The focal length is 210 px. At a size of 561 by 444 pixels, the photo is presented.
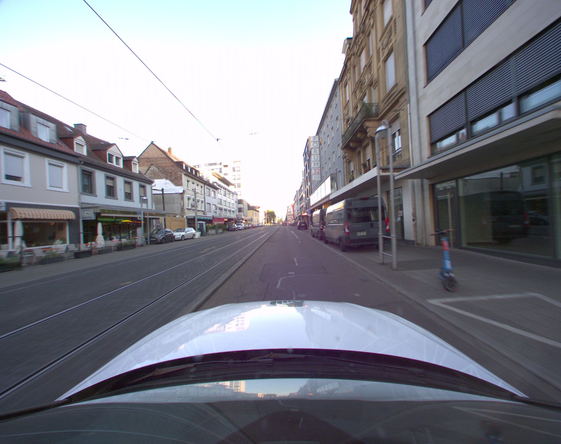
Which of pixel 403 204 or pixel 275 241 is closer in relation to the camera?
pixel 403 204

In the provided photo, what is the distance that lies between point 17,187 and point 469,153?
22.9m

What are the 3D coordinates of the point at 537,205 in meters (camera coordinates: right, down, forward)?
(11.82, -0.68, 9.79)

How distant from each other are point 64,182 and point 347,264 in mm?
21153

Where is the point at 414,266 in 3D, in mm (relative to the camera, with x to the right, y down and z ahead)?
(3906, 1346, 6309)

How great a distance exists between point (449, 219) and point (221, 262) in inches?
406

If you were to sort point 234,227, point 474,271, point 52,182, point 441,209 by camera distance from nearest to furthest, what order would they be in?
1. point 474,271
2. point 441,209
3. point 52,182
4. point 234,227

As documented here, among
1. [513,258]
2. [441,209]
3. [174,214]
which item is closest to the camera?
[513,258]

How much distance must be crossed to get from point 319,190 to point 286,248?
75.1 ft

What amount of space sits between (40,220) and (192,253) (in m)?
15.8

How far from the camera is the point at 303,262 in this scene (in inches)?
311

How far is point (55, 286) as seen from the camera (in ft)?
18.3

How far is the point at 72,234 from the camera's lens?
16253 mm

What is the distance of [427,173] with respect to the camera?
27.7 ft

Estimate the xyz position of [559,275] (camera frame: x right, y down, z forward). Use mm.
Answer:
(6148, 1202, 4687)

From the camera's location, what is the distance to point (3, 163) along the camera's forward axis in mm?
12434

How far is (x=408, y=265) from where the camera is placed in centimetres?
646

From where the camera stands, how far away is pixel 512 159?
19.8 feet

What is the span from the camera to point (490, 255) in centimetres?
699

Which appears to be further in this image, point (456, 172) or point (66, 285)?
point (456, 172)

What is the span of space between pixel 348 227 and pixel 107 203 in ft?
71.9

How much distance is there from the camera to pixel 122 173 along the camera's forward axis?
70.0 feet

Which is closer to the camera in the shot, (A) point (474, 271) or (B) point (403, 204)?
(A) point (474, 271)
